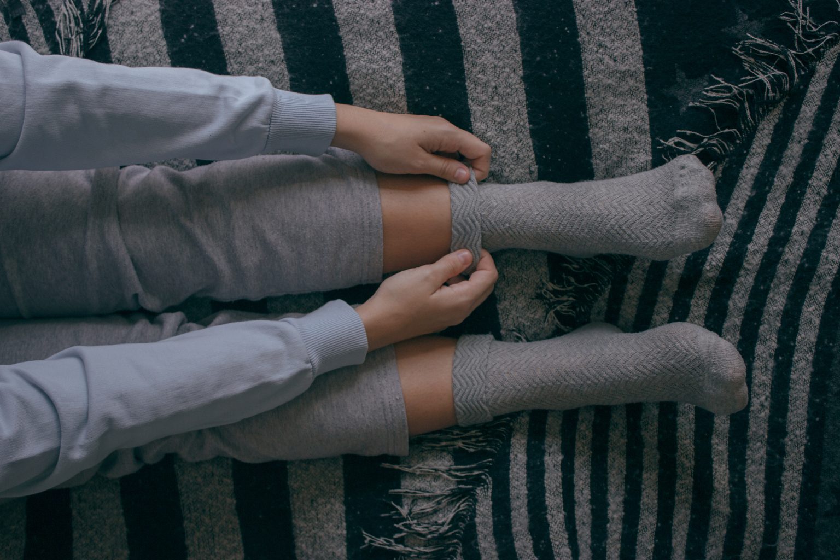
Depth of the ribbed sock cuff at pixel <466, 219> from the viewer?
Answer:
About 78.9 centimeters.
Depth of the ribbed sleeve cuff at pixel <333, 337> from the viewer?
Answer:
About 75.8 centimeters.
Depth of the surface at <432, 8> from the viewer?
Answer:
About 82.7 centimeters.
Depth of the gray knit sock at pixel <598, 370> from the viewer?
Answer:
About 79.9 centimeters.
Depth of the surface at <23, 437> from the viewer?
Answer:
About 67.0 centimeters.
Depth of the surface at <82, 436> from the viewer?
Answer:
About 68.9 centimeters.
